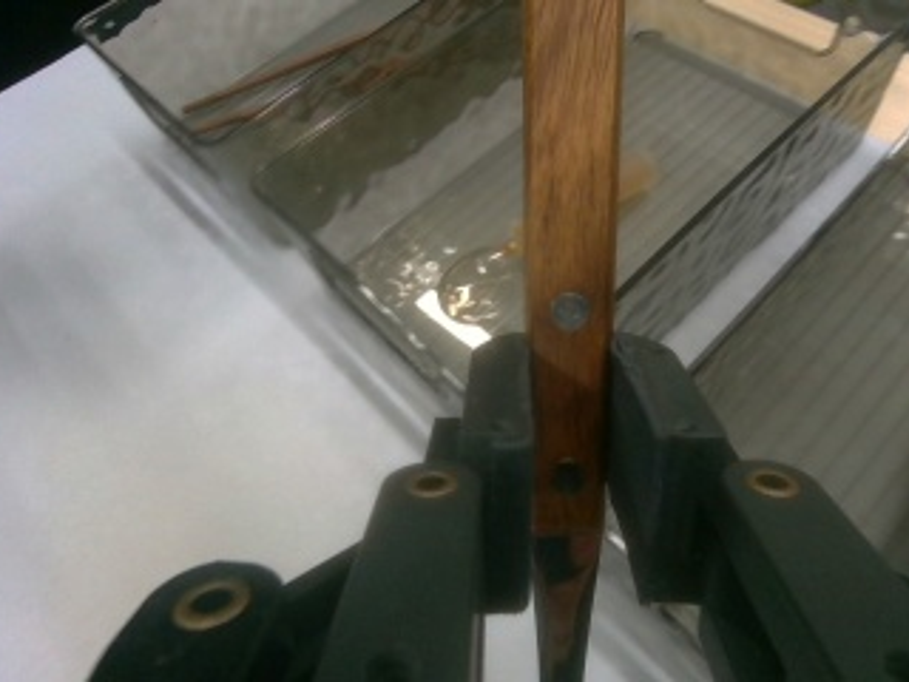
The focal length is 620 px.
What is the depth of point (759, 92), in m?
0.346
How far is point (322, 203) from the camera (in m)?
0.289
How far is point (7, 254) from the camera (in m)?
0.361
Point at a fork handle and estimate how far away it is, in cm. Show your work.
Pixel: (572, 214)
Edge pixels: (526, 267), (612, 267)
Size in pixels = 612 - 526 = 86 px
Real size ≈ 1.2 cm
Depth = focal length · real size / size in pixels = 620 · 1.2 / 86 = 8.7 cm
